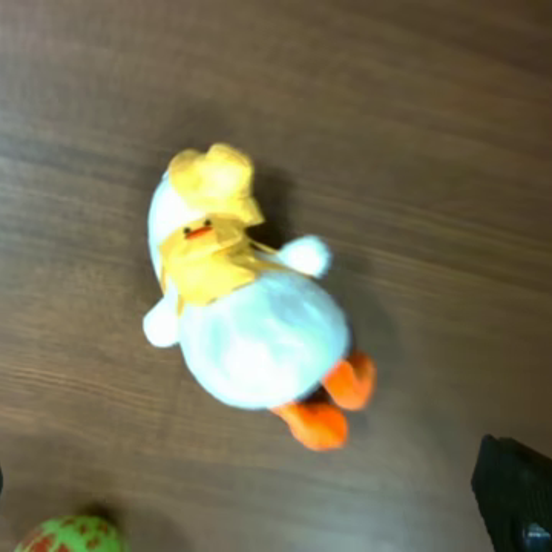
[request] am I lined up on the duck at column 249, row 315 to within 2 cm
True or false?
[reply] False.
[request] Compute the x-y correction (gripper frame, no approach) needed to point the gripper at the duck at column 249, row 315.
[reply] Left 0.1 cm, down 3.1 cm.
